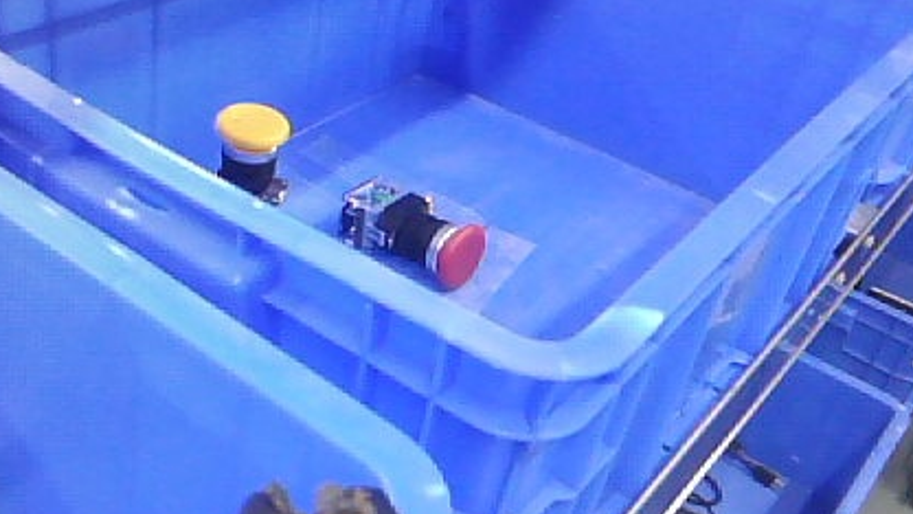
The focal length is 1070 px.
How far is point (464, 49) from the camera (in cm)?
75.9
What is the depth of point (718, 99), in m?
0.66
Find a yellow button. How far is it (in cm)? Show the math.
Position in the image: (251, 126)
Opposite edges: (218, 128), (290, 128)
Apparent size = 290 - 218 = 72 px
True size ~ 3.7 cm
Distance = focal length * true size / apparent size = 1070 * 3.7 / 72 = 55.0 cm
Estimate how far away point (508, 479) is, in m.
0.33
